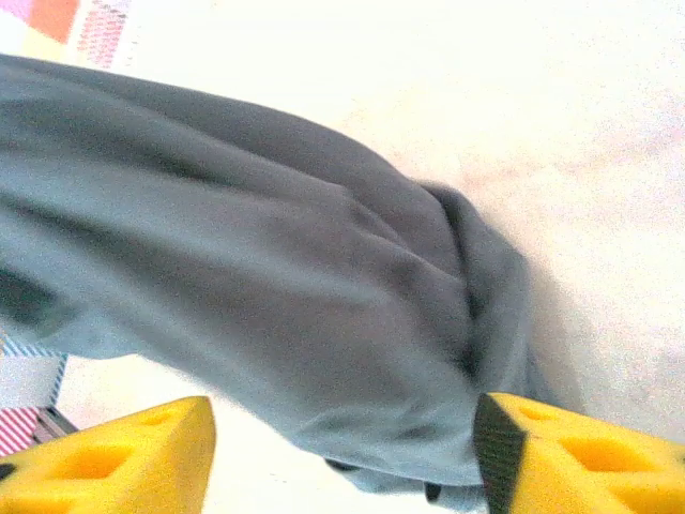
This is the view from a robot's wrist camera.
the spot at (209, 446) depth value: 9.2 centimetres
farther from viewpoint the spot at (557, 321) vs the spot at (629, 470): the spot at (557, 321)
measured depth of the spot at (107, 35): 71.8 centimetres
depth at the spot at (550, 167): 28.0 centimetres
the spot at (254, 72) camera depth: 52.5 centimetres
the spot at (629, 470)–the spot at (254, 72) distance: 55.2 centimetres
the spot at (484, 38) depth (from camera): 33.3 centimetres
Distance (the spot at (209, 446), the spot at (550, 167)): 27.4 centimetres
